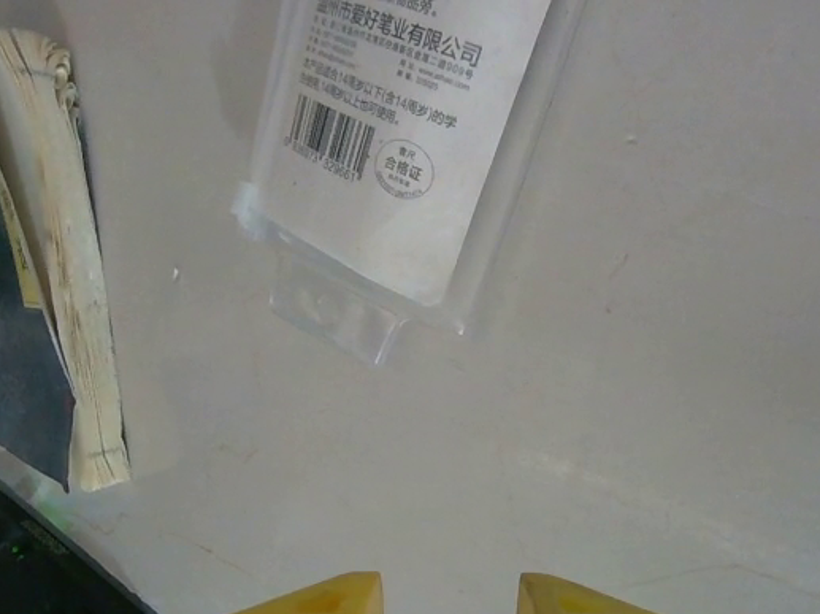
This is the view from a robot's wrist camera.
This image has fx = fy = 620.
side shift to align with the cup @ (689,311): can't see any cup
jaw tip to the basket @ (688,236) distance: not in frame
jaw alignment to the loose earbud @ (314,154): not in the image
